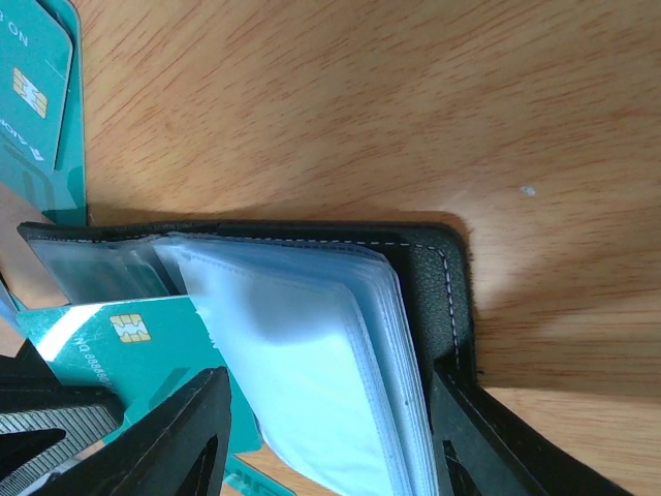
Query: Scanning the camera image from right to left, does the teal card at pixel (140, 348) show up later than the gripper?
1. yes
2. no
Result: 1. yes
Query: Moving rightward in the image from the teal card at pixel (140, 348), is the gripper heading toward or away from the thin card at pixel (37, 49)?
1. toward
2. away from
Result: 2. away from
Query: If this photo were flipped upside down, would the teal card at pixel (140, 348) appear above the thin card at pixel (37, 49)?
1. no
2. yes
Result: 2. yes
